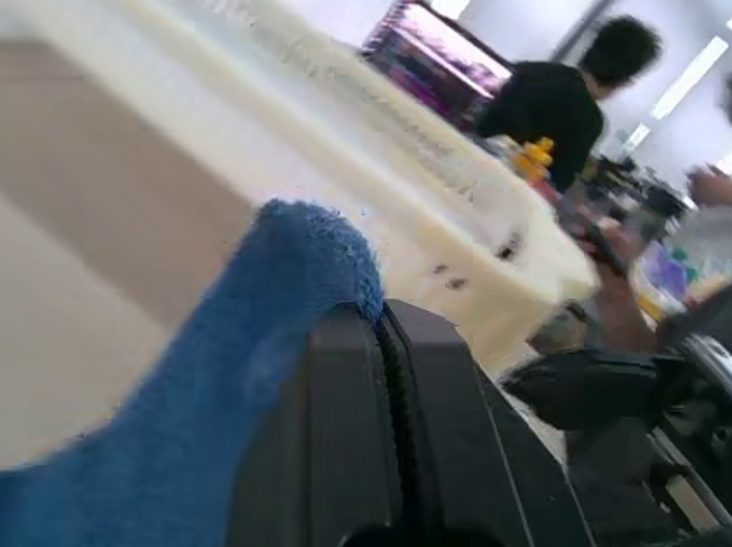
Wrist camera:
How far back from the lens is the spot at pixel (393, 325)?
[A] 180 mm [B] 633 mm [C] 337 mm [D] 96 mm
D
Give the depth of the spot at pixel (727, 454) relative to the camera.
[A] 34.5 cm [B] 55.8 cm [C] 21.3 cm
C
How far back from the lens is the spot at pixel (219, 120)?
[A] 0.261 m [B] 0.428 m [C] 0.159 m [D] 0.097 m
A
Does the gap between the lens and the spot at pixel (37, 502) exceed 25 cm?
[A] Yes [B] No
B
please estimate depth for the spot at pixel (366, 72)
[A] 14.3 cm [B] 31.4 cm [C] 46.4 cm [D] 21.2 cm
C
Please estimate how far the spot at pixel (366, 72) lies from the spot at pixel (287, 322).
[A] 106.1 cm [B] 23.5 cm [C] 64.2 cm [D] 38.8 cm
D
